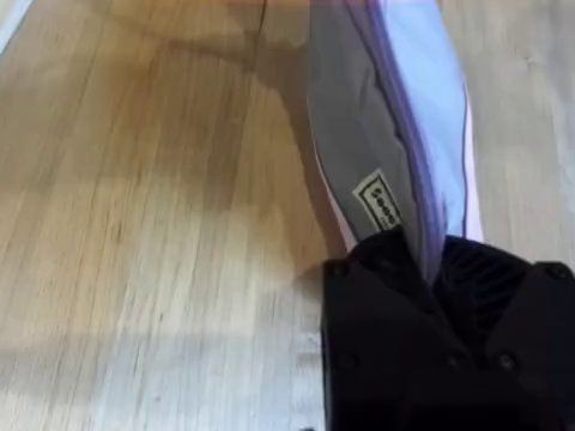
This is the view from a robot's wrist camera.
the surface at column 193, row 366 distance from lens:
8.6 in
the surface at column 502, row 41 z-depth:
13.5 in
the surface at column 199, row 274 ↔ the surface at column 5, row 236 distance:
3.7 in
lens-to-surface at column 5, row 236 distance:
8.8 in
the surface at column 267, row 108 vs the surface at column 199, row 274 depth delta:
1.7 in
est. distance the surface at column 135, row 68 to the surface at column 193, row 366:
6.9 in
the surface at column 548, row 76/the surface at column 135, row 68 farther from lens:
The surface at column 548, row 76
